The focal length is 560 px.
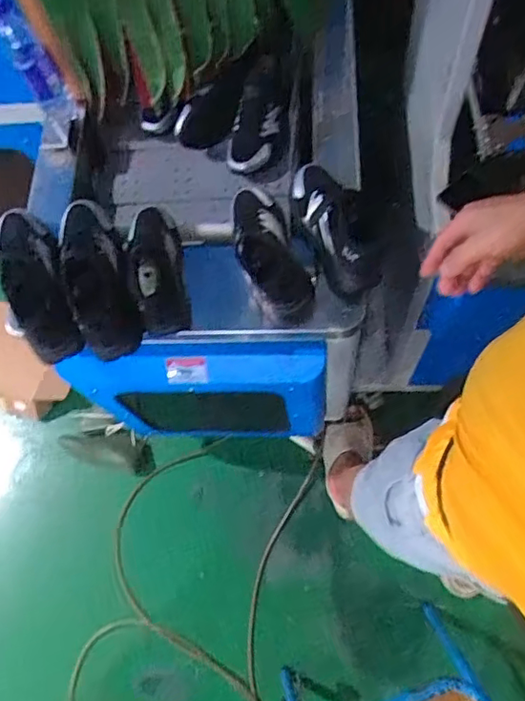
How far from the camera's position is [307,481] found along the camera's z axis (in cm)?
153.2

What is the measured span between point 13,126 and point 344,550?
1.284 m

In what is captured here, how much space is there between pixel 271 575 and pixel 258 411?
48.9 cm

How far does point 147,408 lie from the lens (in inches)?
46.04

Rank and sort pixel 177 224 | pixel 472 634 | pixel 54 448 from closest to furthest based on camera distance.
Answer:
pixel 177 224, pixel 472 634, pixel 54 448

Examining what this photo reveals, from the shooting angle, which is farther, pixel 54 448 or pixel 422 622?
pixel 54 448

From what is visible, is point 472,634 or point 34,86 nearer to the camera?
point 34,86

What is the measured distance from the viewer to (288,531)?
59.35 inches

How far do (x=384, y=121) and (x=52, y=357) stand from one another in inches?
35.45

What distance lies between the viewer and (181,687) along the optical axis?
137.0 centimetres

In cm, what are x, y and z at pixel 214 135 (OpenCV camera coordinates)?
(-9.4, -41.9, 109.0)

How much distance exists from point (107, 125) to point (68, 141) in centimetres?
10.6

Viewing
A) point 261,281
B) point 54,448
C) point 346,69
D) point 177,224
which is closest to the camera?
point 261,281

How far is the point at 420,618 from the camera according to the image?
1394mm

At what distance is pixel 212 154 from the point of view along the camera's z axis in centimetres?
110.9

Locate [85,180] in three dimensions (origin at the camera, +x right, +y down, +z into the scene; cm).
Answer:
(-34.8, -33.5, 110.2)

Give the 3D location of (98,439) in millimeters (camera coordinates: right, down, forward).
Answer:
(-457, 249, 1563)

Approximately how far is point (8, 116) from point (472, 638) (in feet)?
5.256

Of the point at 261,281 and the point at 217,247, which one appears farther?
the point at 217,247

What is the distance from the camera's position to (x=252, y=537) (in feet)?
4.906

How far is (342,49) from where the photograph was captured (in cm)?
113.7

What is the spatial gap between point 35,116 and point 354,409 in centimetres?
104.8

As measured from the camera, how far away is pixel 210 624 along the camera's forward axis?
4.679 ft
